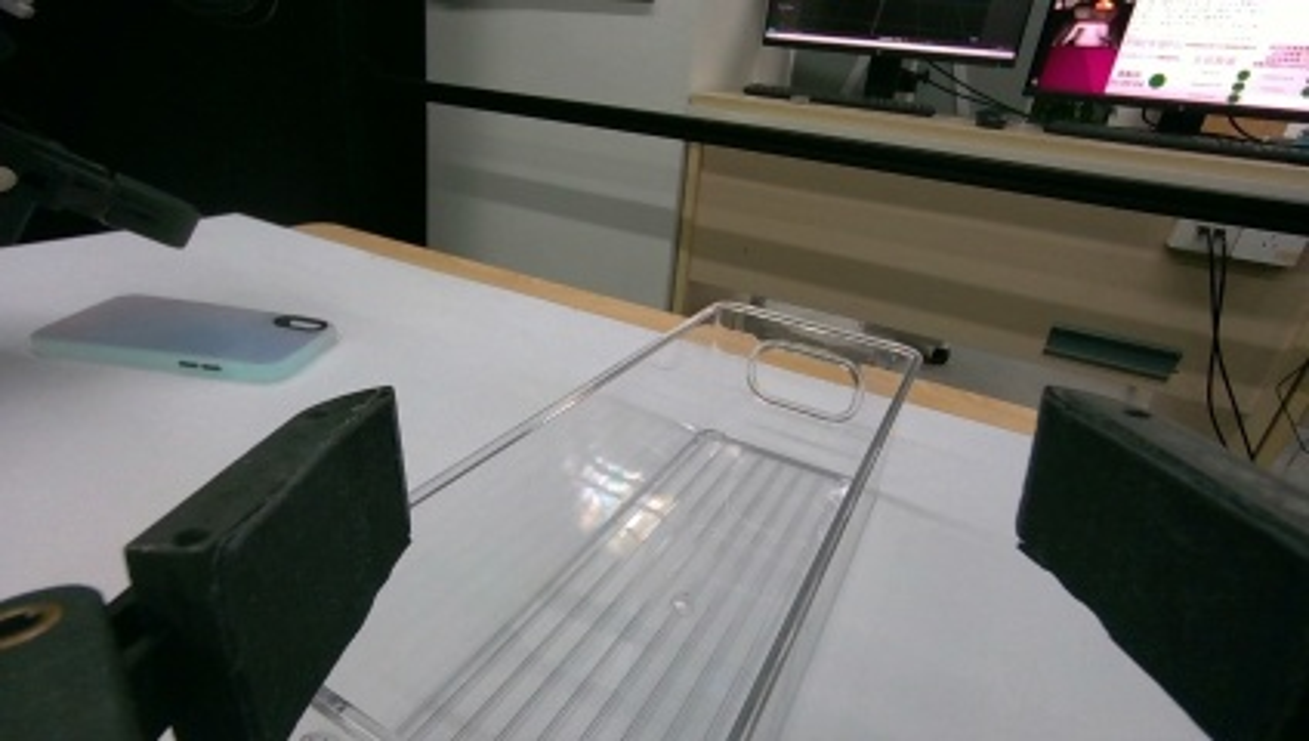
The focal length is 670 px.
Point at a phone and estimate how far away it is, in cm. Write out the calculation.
Pixel: (180, 334)
Opposite edges: (59, 320), (319, 355)
Size in the image = √((319 − 59)² + (355 − 320)²) = 262 px
Physical size ≈ 15.4 cm
Distance from the camera = focal length × physical size ÷ size in the image = 670 × 15.4 ÷ 262 = 39.4 cm
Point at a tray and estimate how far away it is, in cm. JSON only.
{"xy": [696, 588], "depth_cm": 24.9}
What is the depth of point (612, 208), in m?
1.59
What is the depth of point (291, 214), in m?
1.46
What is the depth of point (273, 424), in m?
0.33
